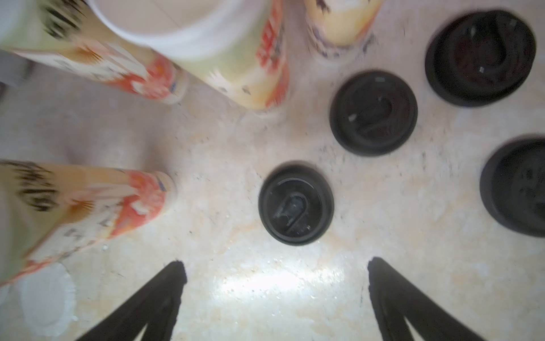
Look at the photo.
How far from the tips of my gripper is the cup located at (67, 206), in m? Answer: 0.160 m
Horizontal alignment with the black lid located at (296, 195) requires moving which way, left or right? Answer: right
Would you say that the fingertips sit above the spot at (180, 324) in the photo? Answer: yes
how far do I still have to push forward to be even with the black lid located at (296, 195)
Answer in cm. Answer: 11.9 cm
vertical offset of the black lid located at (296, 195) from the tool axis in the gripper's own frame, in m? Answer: down 0.036 m
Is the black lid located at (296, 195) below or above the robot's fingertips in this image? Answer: above
